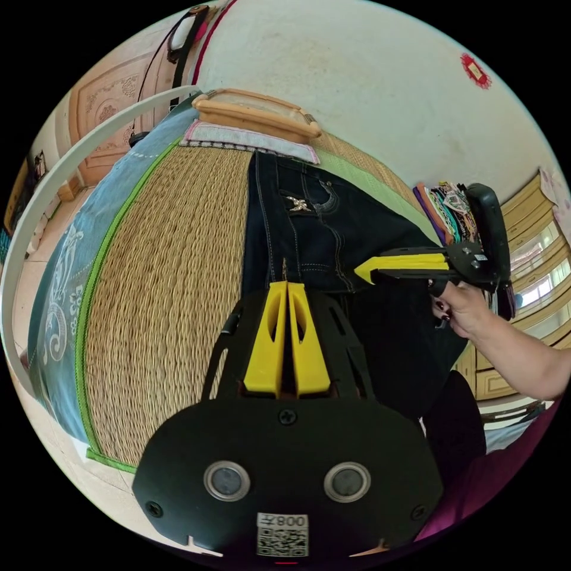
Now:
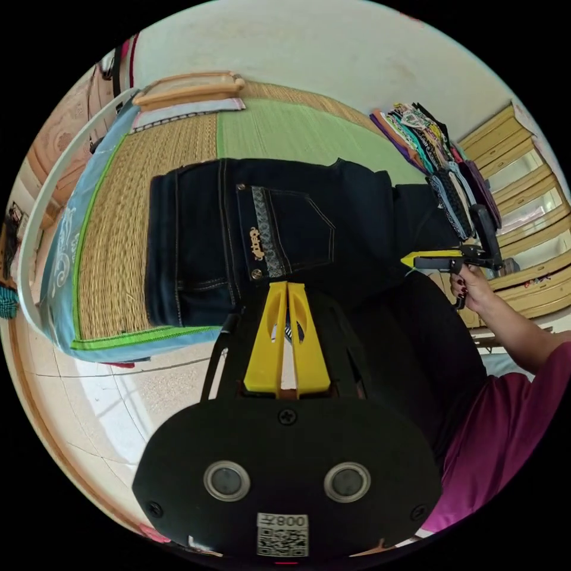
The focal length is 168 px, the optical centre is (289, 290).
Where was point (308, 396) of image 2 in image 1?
on the gripper
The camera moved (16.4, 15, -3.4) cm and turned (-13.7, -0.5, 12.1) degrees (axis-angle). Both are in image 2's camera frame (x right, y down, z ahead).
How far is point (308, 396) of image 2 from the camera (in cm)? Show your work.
In image 1: it moves with the camera, so can't triangulate
Estimated depth ≈ 6.2 cm
